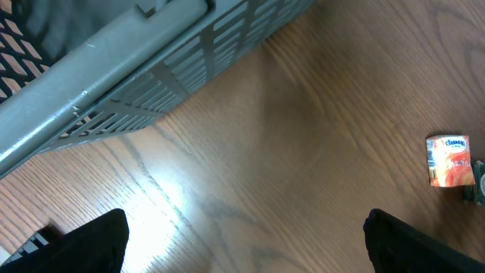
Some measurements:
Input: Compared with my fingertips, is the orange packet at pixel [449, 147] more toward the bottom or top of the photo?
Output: top
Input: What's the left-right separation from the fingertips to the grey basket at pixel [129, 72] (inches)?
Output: left: 2.1 inches
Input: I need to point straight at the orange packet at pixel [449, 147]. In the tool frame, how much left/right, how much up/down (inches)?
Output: right: 11.7 inches, then down: 3.8 inches
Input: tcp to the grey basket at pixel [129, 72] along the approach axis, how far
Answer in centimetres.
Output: 4.8 centimetres
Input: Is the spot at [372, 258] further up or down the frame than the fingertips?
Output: down
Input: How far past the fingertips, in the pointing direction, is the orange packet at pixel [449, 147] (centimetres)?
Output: 24.2 centimetres
